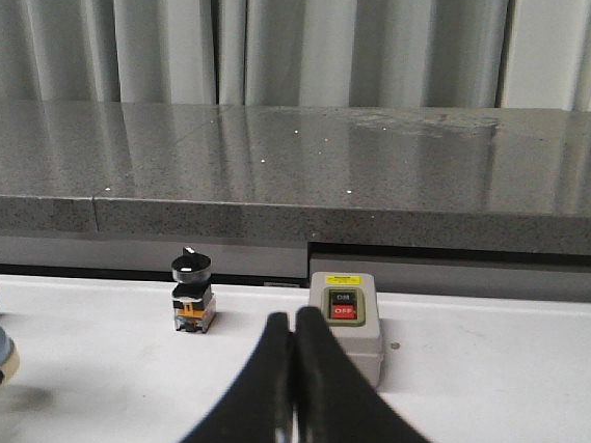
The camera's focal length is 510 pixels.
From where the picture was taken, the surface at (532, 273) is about fifty-two centimetres away.
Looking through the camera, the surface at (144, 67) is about one hundred ten centimetres away.
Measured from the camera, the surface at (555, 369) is forty-three centimetres away.
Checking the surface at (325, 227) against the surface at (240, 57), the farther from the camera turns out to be the surface at (240, 57).
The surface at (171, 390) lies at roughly forty centimetres from the camera.
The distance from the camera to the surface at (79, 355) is forty-four centimetres.
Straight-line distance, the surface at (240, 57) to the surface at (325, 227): sixty-six centimetres.
